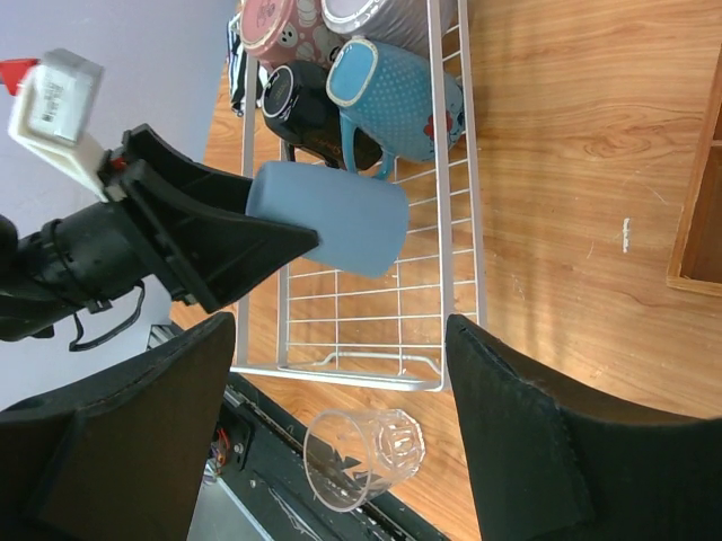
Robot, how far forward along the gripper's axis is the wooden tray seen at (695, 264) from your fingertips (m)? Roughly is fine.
The wooden tray seen at (695, 264) is 0.11 meters ahead.

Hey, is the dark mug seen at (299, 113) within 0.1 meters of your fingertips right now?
no

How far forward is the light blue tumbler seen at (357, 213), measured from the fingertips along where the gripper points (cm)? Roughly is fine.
The light blue tumbler seen at (357, 213): 14 centimeters.

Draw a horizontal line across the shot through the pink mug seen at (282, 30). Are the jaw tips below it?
Yes.

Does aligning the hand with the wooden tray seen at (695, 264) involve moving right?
yes

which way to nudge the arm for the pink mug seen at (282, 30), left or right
Hmm, left.

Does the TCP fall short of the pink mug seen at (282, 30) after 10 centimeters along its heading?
yes

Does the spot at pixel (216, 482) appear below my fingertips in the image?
Yes.

